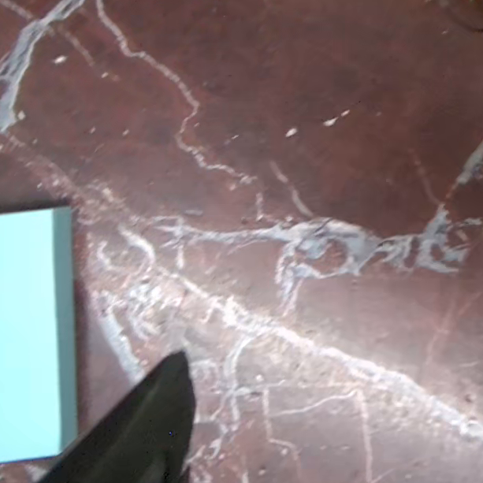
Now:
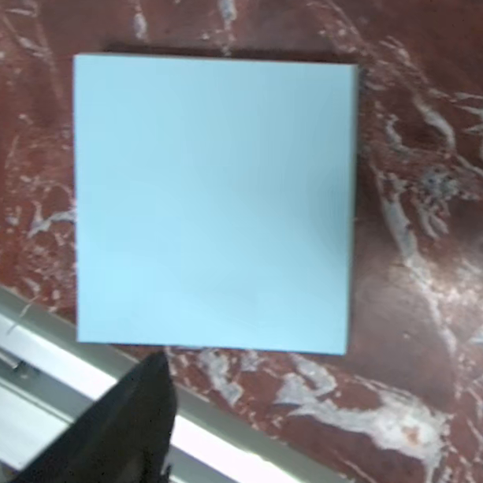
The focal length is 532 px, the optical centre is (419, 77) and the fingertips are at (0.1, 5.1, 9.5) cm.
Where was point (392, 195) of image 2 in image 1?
[106, 309]
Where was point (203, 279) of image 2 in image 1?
out of view
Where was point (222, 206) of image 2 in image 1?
out of view
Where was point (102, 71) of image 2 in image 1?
out of view
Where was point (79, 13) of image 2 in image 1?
out of view
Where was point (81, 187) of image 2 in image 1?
out of view
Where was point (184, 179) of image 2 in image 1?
out of view
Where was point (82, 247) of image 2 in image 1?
out of view
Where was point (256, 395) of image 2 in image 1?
out of view
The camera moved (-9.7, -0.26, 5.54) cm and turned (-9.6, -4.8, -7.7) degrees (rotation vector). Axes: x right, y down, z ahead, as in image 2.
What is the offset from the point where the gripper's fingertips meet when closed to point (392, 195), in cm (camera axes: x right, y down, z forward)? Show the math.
Same point in image 1: (106, 309)
Lens distortion: small
With the camera's turn undone = (106, 309) rotated by (9.6, 4.8, 7.7) degrees = (157, 166)
Parallax in x = 157 - 392 = -235 px
Pixels from centre = 157 - 419 = -262 px
Depth = (focal length · move right - pixels from centre · move ahead) / parallax = (532 · (-9.7) - (-262) · 5.54) / (-235) = (-5160.4 - (-1451.48)) / (-235) = -3708.92 / (-235) = 15.8 cm
Right of the camera ≈ -0.8 cm
Down from the camera ≈ 3.3 cm
Offset = (right, down, depth) - fingertips = (-0.8, 3.3, 15.8) - (0.1, 5.1, 9.5) = (-0.9, -1.8, 6.3) cm
Would the fingertips close on that exact spot? no
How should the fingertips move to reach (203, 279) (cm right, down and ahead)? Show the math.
Same point in image 1: out of view, so can't triangulate
Depth ≈ 15.0 cm
Right of the camera ≈ -6.1 cm
Down from the camera ≈ 5.3 cm
Offset = (right, down, depth) - fingertips = (-6.1, 5.3, 15.0) - (0.1, 5.1, 9.5) = (-6.2, 0.2, 5.5) cm
Would the fingertips close on that exact spot? no
